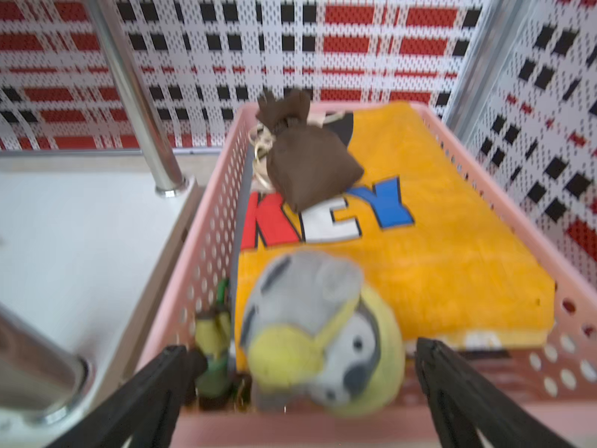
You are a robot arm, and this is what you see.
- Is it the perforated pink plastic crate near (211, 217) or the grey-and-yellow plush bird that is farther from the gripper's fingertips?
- the perforated pink plastic crate
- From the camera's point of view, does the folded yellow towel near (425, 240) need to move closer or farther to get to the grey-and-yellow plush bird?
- closer
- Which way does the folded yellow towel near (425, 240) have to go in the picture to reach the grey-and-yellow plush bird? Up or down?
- down
